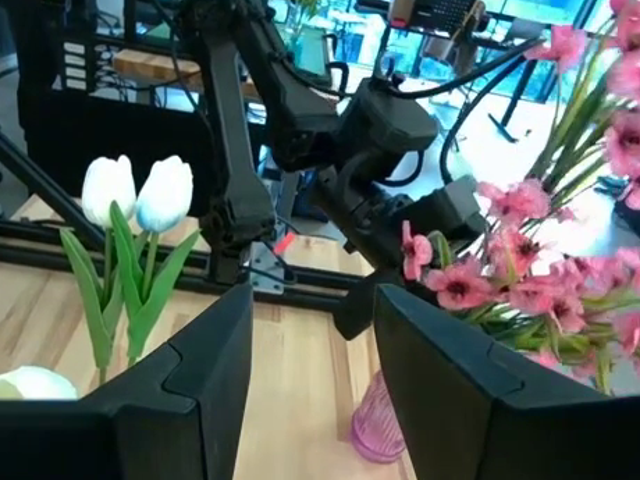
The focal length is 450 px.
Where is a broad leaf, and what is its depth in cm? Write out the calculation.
Location: (81, 265)
Endpoints: (71, 232), (108, 365)
Span in pixels = √((108 − 71)² + (365 − 232)²) = 138 px
True span ≈ 9.7 cm
Depth = focal length × true span ÷ span in pixels = 450 × 9.7 ÷ 138 = 31.6 cm
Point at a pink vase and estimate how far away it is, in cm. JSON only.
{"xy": [377, 441], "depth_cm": 45.8}
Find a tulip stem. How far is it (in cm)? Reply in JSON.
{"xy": [155, 235], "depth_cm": 30.8}
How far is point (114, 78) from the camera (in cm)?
186.4
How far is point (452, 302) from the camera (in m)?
0.282
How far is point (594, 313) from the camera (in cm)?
26.3
